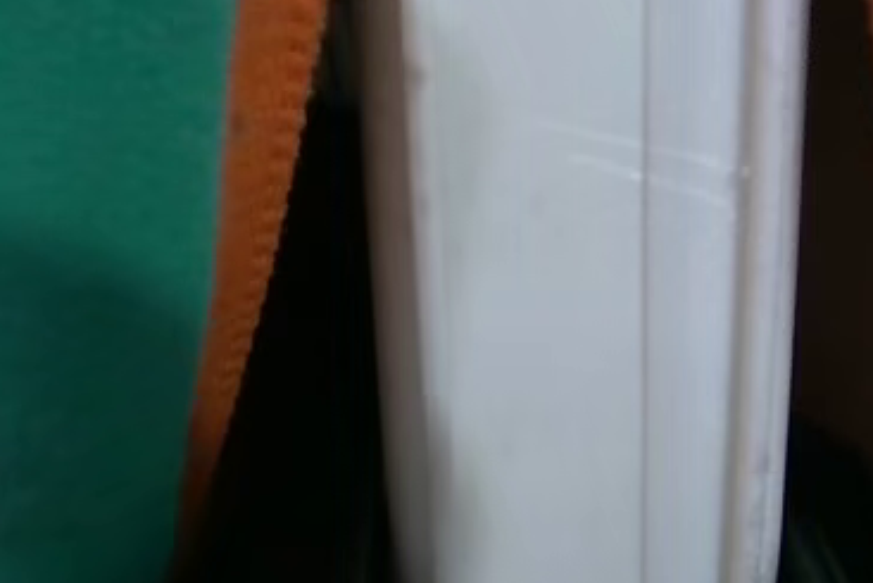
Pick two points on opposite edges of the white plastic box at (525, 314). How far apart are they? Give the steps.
Physical size ≈ 2.7 cm
Edges: (379, 314), (790, 314)
Size in the image = 790 - 379 = 411 px
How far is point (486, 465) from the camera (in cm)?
6.2
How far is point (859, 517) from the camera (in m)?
0.07
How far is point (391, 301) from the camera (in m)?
0.06
